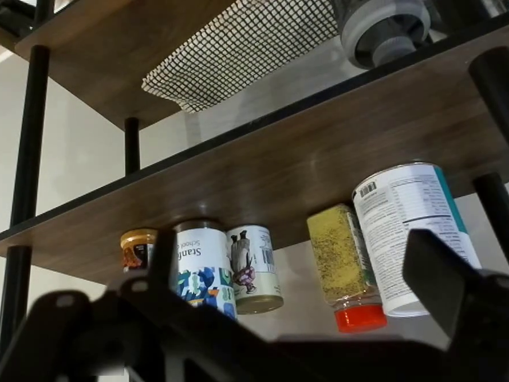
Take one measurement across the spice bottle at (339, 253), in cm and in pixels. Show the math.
True size ≈ 14.9 cm
Edge pixels: (326, 209), (362, 331)
Apparent size = √((362 - 326)² + (331 - 209)²) = 127 px
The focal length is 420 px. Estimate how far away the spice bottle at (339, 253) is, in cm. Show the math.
Depth = focal length × true size / apparent size = 420 × 14.9 / 127 = 49.3 cm
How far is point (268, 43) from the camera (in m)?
0.75
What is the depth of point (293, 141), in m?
0.39
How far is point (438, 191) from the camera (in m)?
0.43
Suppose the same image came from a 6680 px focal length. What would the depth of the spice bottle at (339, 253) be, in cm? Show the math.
Depth = focal length × true size / apparent size = 6680 × 14.9 / 127 = 783.7 cm
